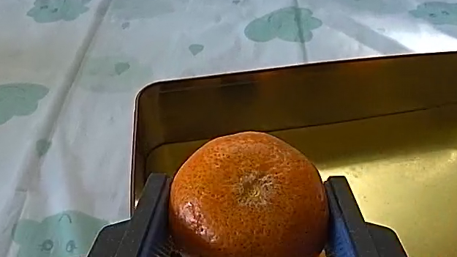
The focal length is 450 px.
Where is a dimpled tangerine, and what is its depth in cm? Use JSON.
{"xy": [247, 211], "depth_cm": 9.6}
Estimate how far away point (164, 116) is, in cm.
24.3
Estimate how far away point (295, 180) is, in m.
0.103
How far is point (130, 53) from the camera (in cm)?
33.4
